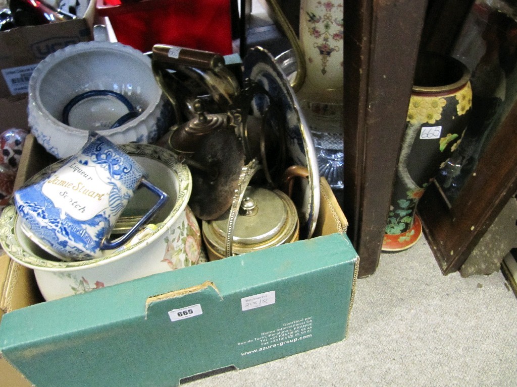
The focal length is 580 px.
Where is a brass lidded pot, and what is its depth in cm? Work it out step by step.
Pixel: (252, 223)
Opposite edges: (206, 243), (295, 206)
Span in pixels = sqrt((295 - 206)^2 + (243 - 206)^2) = 96 px
Physical span: about 13.6 cm
Depth = focal length * physical span / span in pixels = 580 * 13.6 / 96 = 82.2 cm
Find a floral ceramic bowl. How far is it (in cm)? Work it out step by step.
Pixel: (97, 109)
Opposite edges: (29, 101), (162, 92)
Span in pixels = sqrt((162 - 29)^2 + (101 - 92)^2) = 133 px
Physical span: about 21.9 cm
Depth = focal length * physical span / span in pixels = 580 * 21.9 / 133 = 95.5 cm
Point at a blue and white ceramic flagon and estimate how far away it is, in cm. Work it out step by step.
Pixel: (84, 201)
Opposite edges: (31, 236), (137, 164)
Span in pixels = sqrt((137 - 31)^2 + (236 - 164)^2) = 128 px
Physical span: about 15.7 cm
Depth = focal length * physical span / span in pixels = 580 * 15.7 / 128 = 71.1 cm
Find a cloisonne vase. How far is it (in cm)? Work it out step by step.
Pixel: (427, 141)
Opposite edges: (394, 249), (450, 57)
Span in pixels = sqrt((450 - 394)^2 + (249 - 57)^2) = 200 px
Physical span: about 28.6 cm
Depth = focal length * physical span / span in pixels = 580 * 28.6 / 200 = 82.9 cm
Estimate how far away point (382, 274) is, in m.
0.985
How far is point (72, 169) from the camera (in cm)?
72.3
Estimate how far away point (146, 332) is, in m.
0.735
